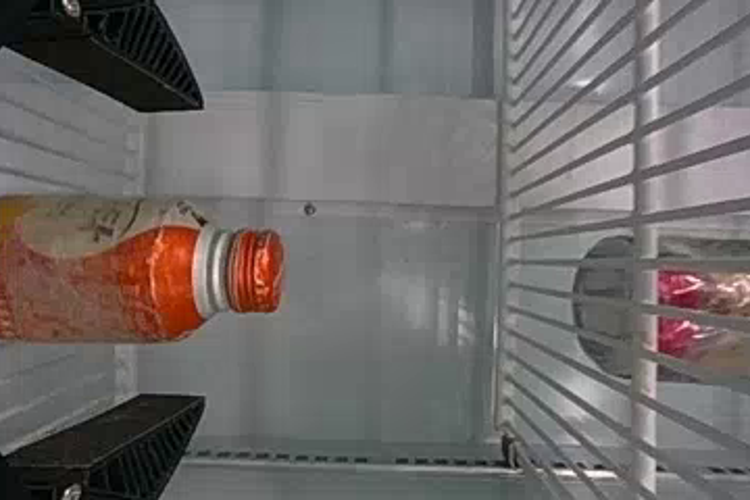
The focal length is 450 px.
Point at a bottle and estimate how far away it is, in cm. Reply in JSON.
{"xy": [119, 269], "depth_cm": 17.6}
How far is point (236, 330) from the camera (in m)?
0.351
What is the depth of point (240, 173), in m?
0.346
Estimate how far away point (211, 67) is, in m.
0.364
